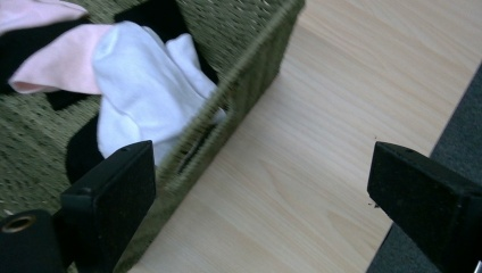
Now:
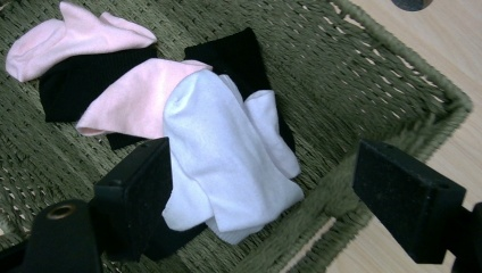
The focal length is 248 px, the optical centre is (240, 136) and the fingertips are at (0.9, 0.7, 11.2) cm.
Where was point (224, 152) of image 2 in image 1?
[143, 77]
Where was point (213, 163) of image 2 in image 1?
[135, 89]
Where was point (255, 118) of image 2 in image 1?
[174, 56]
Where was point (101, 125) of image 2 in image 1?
[35, 80]
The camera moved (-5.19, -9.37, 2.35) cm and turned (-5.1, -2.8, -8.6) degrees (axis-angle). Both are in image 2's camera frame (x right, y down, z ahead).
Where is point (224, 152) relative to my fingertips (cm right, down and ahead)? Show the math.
Same point in image 1: (143, 77)
Lens distortion: small
Without the rotation = (143, 77) rotated by (5.1, 2.8, 8.6) degrees = (166, 41)
Shift in y = 41 - 152 = -111 px
Pixels from centre = 41 - 136 = -95 px
Depth = (focal length * move down - pixels from centre * move ahead) / shift = (248 * (-9.37) - (-95) * 2.35) / (-111) = (-2323.76 - (-223.25)) / (-111) = -2100.51 / (-111) = 18.9 cm
Right of the camera = (x - centre x) * depth / focal length = (224 - 240) * 18.9 / 248 = -1.2 cm
Down from the camera = (y - centre y) * depth / focal length = (152 - 136) * 18.9 / 248 = 1.2 cm
From the fingertips = (right, down, depth) - fingertips = (-1.2, 1.2, 18.9) - (0.9, 0.7, 11.2) = (-2.1, 0.5, 7.7) cm
Between the fingers? no
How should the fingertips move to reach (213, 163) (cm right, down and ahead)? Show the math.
Same point in image 1: (135, 89)
Lens distortion: small
Without the rotation = (135, 89) rotated by (5.1, 2.8, 8.6) degrees = (157, 52)
Shift in y = 52 - 163 = -111 px
Pixels from centre = 52 - 136 = -84 px
Depth = (focal length * move down - pixels from centre * move ahead) / shift = (248 * (-9.37) - (-84) * 2.35) / (-111) = (-2323.76 - (-197.4)) / (-111) = -2126.36 / (-111) = 19.2 cm
Right of the camera = (x - centre x) * depth / focal length = (213 - 240) * 19.2 / 248 = -2.1 cm
Down from the camera = (y - centre y) * depth / focal length = (163 - 136) * 19.2 / 248 = 2.1 cm
From the fingertips = (right, down, depth) - fingertips = (-2.1, 2.1, 19.2) - (0.9, 0.7, 11.2) = (-3.0, 1.4, 8.0) cm
Between the fingers? no
